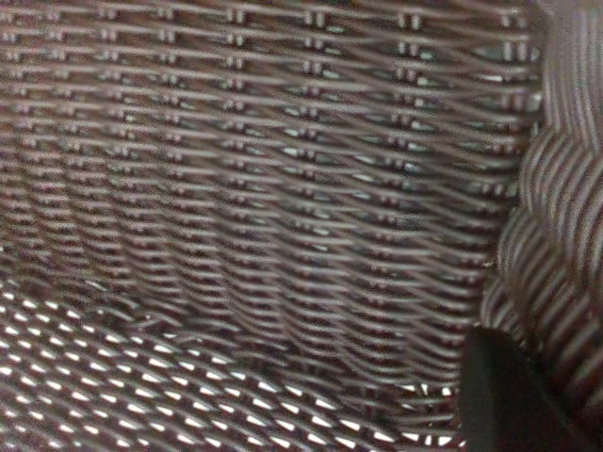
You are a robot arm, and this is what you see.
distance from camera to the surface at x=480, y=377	10.8 cm
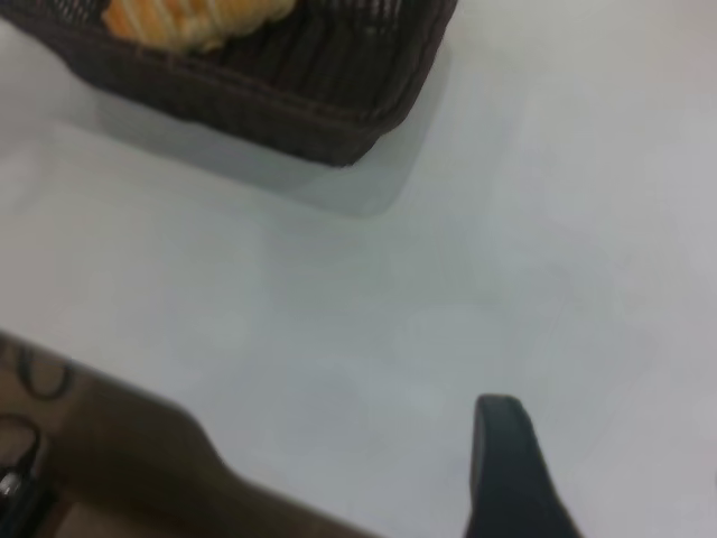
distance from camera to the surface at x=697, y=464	43.0 cm
